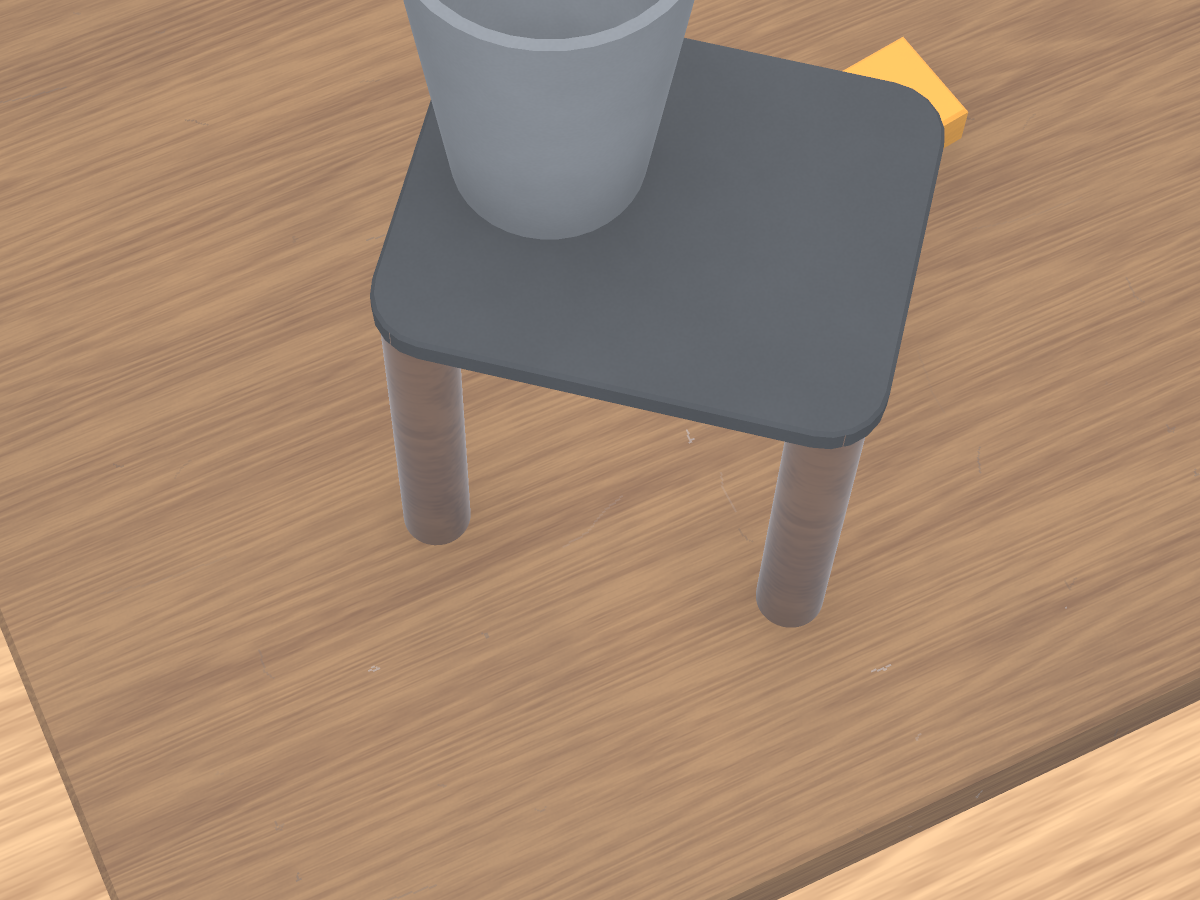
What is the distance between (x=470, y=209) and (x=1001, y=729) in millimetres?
205

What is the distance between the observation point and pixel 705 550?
698 mm

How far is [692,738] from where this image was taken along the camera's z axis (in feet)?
2.210

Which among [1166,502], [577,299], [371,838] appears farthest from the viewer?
[1166,502]

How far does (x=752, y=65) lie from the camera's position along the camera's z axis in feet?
2.053

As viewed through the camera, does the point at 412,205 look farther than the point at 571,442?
No

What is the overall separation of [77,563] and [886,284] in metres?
0.242

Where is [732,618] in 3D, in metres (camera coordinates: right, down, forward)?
(0.036, 0.046, 0.689)

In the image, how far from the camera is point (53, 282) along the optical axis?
0.731m

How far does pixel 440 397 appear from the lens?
61.9cm

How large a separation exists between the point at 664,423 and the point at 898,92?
0.440ft

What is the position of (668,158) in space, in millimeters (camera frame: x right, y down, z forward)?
(17, -71, 613)

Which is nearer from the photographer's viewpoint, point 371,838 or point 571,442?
point 371,838

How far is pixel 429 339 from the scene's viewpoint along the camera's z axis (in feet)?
1.937

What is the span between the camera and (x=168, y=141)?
75.3 centimetres

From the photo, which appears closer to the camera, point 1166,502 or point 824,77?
point 824,77

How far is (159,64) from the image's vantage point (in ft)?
2.510

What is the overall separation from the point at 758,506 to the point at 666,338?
0.404 feet

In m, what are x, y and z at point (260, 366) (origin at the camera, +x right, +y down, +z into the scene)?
(-0.097, -0.024, 0.720)

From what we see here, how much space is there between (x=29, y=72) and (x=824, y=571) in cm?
29.3

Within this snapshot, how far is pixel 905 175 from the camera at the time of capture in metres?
0.613

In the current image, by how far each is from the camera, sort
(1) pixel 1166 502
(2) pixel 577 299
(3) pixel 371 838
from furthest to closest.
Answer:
(1) pixel 1166 502, (3) pixel 371 838, (2) pixel 577 299

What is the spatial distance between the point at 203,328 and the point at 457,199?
145 millimetres
